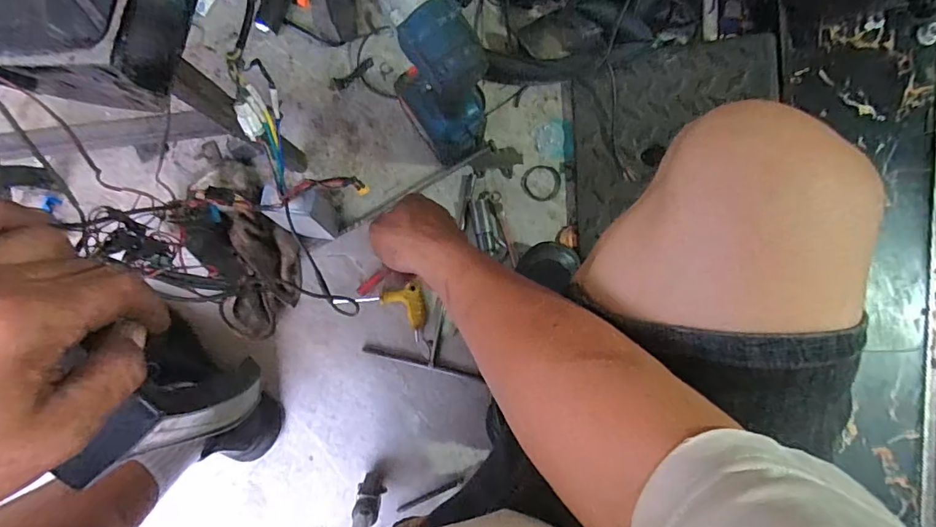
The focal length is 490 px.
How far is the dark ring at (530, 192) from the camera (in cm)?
70.2
